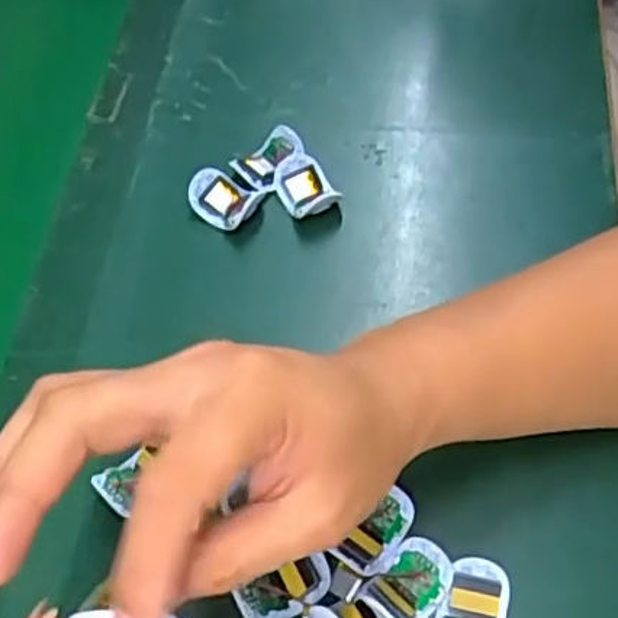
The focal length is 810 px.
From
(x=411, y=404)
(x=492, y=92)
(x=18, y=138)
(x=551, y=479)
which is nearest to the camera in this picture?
(x=411, y=404)

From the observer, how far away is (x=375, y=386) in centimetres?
28.9

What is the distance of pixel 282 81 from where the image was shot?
0.543m

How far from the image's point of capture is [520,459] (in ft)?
1.289

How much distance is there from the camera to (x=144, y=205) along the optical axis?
0.495 m

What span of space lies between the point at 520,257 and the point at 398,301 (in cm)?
7.7

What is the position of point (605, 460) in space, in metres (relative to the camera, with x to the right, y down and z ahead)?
(0.148, 0.076, 0.392)

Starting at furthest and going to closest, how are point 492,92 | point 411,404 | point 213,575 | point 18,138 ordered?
point 18,138 > point 492,92 > point 411,404 > point 213,575

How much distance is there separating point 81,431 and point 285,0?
17.63 inches

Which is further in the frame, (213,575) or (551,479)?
(551,479)

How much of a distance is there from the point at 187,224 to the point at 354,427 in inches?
9.92

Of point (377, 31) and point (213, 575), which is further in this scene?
point (377, 31)

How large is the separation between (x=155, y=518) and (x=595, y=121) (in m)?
0.402

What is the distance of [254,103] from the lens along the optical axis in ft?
1.761

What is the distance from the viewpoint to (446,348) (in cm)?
32.4

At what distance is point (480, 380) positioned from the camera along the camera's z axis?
0.332 metres

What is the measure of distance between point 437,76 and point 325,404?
34.9 cm

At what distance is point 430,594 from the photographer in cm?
35.8

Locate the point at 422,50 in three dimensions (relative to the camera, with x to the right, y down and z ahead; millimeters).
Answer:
(80, -179, 561)

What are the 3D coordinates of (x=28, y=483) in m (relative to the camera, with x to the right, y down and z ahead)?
(-0.077, 0.048, 0.232)

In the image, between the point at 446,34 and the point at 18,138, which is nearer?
the point at 446,34

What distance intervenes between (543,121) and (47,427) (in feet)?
1.279

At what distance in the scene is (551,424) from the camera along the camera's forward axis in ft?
1.199
